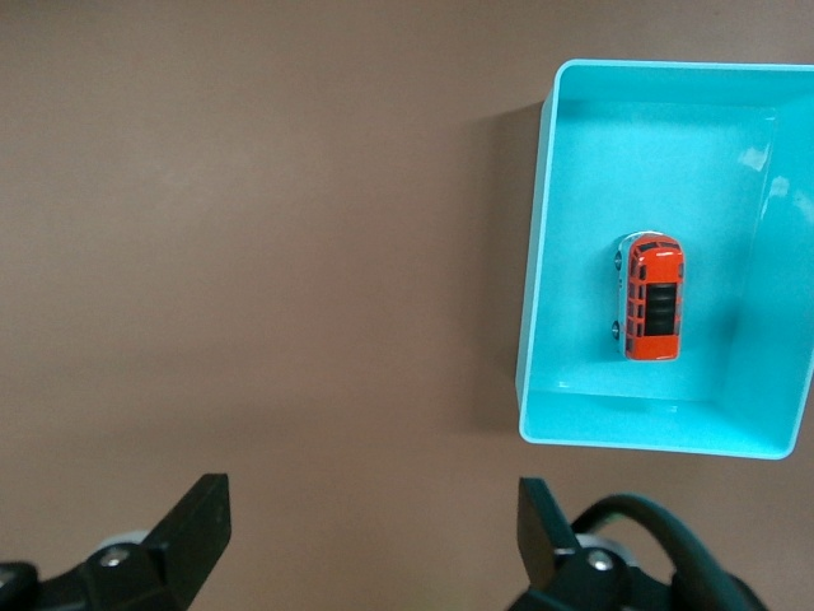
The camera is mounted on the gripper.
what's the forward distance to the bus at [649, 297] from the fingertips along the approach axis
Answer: 29.0 cm.
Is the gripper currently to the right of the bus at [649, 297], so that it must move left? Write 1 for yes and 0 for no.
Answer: 0
